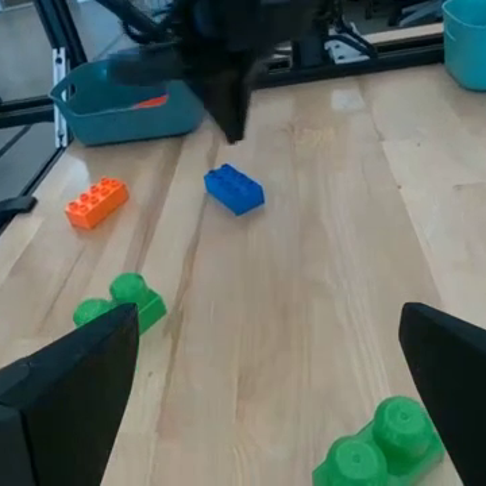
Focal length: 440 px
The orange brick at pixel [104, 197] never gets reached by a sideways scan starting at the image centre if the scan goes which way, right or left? right
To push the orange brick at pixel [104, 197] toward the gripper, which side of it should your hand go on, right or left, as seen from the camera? left
